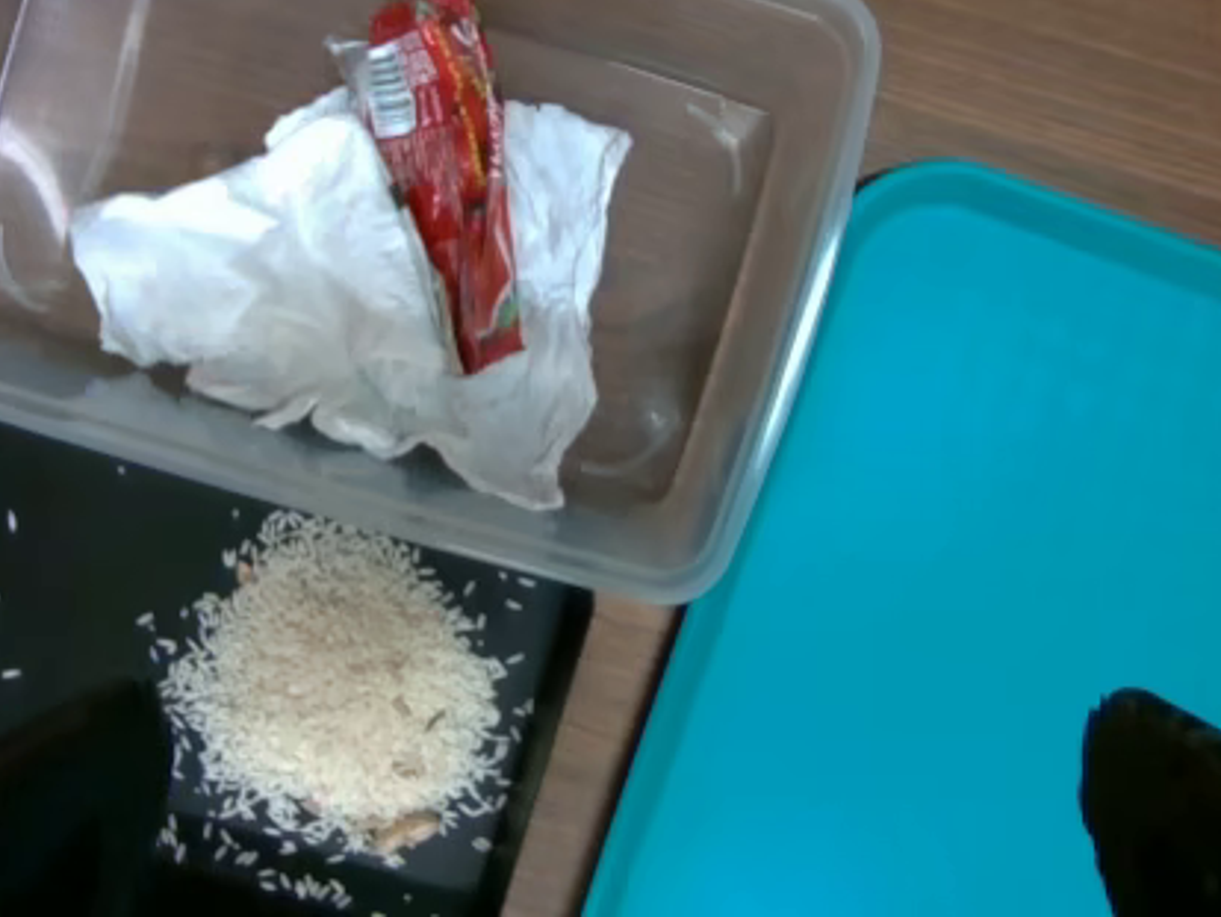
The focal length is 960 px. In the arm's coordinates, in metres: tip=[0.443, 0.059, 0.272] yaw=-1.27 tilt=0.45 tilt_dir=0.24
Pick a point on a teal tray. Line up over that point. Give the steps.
Teal tray: at (1163, 476)
Going straight down, the gripper lands at: (606, 468)
Gap right in the picture ≈ 0.218 m
Gap up in the picture ≈ 0.000 m
Picture right, in the arm's axes = (cos(yaw), sin(yaw)) = (cos(-1.27), sin(-1.27)) = (0.296, -0.955)
Picture up, in the arm's axes = (-sin(yaw), cos(yaw)) = (0.955, 0.296)
Move = gap right × picture right + gap up × picture up = 0.218 × (0.296, -0.955) + 0.000 × (0.955, 0.296) = (0.065, -0.208) m
Target = tip + move = (0.443, 0.059) + (0.065, -0.208) = (0.508, -0.149) m
Length of the move = √(0.065² + (-0.208)²) = 0.218 m
Lined up before moving (within 0.02 m)? 0.218 ≥ 0.02, so no
